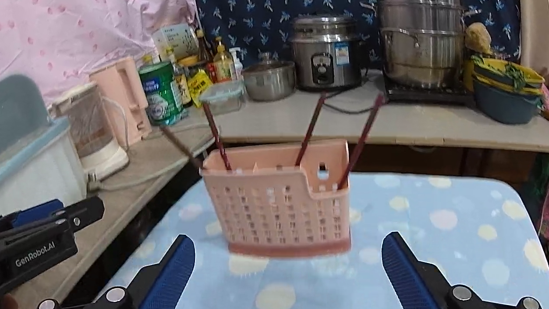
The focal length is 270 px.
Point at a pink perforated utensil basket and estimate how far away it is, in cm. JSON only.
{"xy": [278, 209], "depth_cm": 34.1}
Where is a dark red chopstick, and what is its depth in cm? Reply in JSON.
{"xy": [353, 158], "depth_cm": 34.1}
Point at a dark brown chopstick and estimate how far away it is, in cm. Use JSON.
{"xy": [205, 106], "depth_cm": 36.7}
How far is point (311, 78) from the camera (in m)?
0.879
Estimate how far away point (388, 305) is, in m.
0.283
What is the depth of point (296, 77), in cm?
93.7
